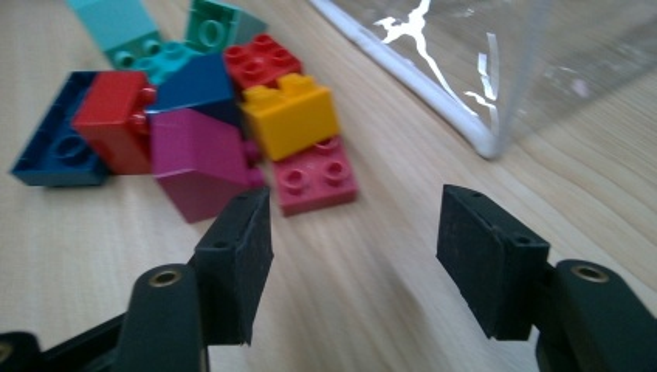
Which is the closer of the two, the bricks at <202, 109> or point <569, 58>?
bricks at <202, 109>
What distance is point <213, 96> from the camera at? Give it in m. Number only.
0.135
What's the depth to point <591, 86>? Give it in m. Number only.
0.180
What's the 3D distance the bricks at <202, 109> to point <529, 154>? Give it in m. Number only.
0.145
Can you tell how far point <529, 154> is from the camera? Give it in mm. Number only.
154
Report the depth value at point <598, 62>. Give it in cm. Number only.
19.1
